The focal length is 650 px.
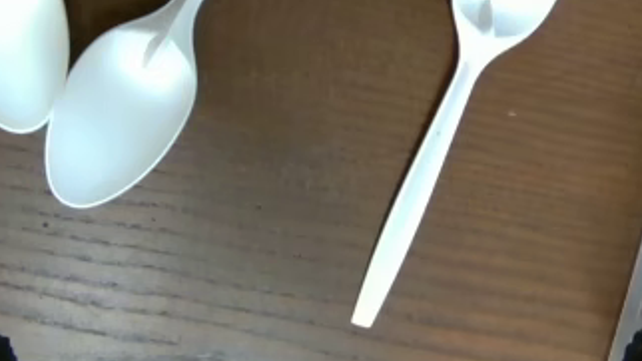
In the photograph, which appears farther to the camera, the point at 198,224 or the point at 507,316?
the point at 507,316

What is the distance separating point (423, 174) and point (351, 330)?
0.205ft

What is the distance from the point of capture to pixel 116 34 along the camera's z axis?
0.19 m

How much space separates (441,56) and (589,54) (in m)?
0.06

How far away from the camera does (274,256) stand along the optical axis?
0.23m

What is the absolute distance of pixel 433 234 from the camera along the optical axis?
0.24m

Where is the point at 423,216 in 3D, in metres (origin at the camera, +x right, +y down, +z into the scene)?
(0.037, 0.013, 0.237)

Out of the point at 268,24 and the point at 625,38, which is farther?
the point at 625,38

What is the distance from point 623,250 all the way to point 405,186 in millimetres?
96

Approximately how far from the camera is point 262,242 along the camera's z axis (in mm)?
226

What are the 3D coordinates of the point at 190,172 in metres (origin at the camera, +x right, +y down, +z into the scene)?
(-0.044, -0.003, 0.216)

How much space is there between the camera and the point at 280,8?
21.1cm

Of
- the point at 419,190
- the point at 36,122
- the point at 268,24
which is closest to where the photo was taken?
the point at 36,122

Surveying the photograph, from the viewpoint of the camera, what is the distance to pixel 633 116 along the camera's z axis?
24.7 cm

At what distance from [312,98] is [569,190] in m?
0.11

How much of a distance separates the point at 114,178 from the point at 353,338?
104 mm

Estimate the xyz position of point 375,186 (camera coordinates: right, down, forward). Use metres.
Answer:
(0.019, 0.002, 0.231)

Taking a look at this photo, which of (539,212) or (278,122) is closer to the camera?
(278,122)

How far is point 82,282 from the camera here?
21.6cm

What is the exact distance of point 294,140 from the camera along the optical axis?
0.22 m

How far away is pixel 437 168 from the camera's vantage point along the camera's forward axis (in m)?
0.23

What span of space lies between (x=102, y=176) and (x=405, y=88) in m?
0.10

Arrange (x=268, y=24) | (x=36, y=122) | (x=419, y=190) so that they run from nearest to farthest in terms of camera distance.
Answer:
(x=36, y=122), (x=268, y=24), (x=419, y=190)
